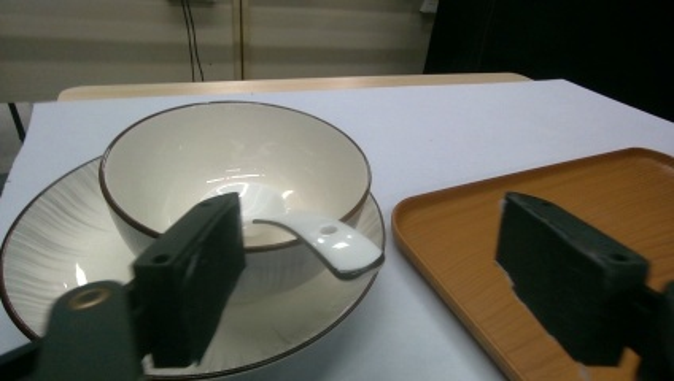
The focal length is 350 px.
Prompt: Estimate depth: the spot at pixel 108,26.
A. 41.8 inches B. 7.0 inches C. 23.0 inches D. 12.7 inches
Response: A

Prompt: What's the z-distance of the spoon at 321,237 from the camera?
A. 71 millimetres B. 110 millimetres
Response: B

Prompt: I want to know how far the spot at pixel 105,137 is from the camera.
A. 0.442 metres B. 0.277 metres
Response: B

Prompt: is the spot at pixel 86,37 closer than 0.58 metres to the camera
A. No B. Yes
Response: A

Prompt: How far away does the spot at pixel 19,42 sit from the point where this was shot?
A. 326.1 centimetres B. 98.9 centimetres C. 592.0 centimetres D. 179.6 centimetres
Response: B

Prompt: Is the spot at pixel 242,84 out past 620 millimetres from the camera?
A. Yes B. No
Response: B

